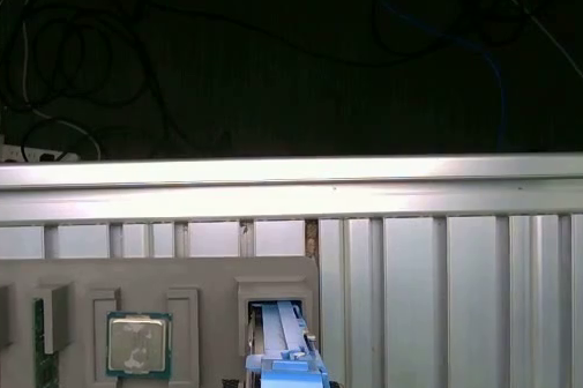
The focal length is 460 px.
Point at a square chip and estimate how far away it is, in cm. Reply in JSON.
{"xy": [136, 335], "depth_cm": 25.9}
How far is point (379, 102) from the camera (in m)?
1.105
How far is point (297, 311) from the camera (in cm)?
21.9
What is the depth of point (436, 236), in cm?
28.4
